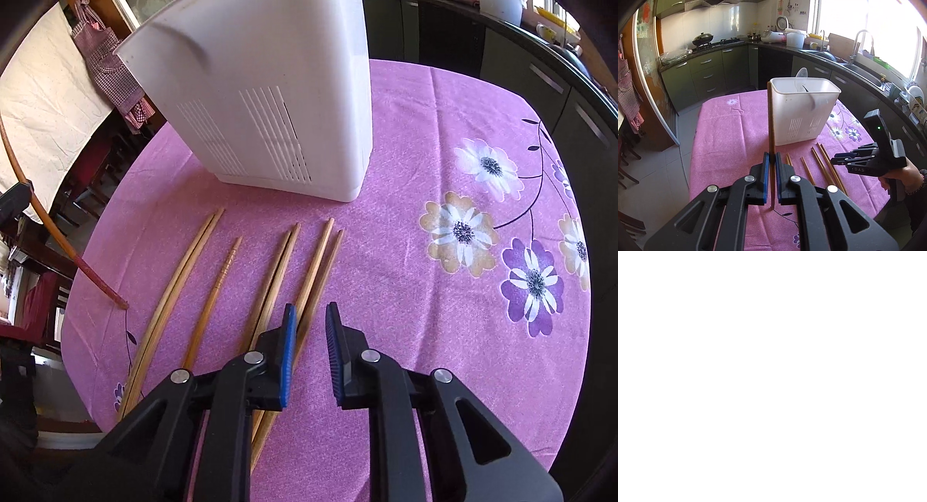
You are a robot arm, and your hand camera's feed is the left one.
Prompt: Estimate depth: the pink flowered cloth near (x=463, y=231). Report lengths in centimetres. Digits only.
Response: 13.9

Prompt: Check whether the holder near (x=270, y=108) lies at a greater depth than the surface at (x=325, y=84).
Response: Yes

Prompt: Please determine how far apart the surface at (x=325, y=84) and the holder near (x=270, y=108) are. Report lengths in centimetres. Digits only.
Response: 3.4

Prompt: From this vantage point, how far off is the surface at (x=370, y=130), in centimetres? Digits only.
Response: 14.0

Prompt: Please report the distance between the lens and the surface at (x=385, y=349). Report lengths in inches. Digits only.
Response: 4.9

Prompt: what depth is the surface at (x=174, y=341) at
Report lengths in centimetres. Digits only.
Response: 15.5

